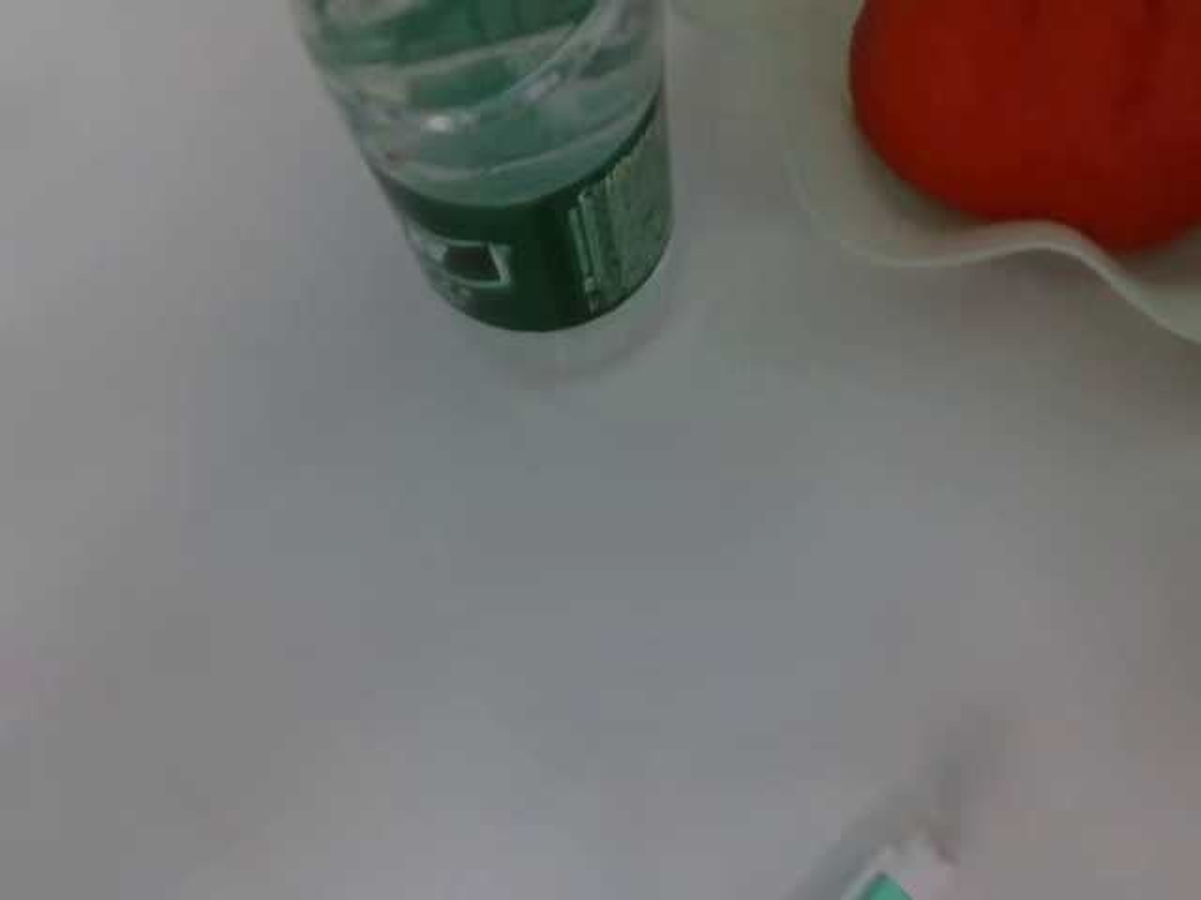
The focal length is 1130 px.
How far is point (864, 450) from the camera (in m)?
0.258
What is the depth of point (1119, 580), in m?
0.244
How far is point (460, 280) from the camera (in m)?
0.229
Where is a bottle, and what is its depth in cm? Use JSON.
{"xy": [535, 188], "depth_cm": 19.8}
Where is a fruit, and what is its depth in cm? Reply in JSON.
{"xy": [1033, 113], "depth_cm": 22.4}
